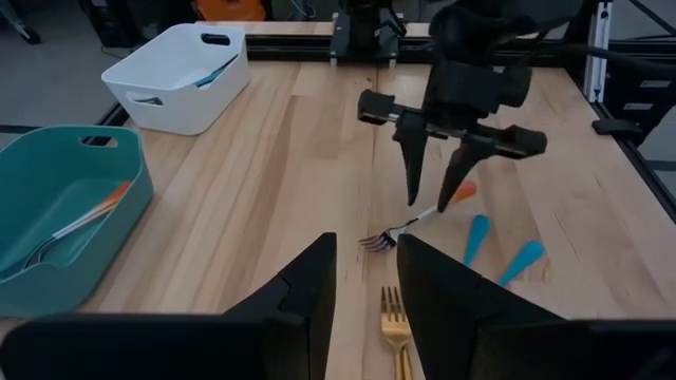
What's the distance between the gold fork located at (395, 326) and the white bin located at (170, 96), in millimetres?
393
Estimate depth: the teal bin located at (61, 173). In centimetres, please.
41.1
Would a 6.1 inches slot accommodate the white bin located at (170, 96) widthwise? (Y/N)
N
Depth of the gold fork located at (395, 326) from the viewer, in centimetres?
28.8
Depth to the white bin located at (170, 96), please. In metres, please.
0.445
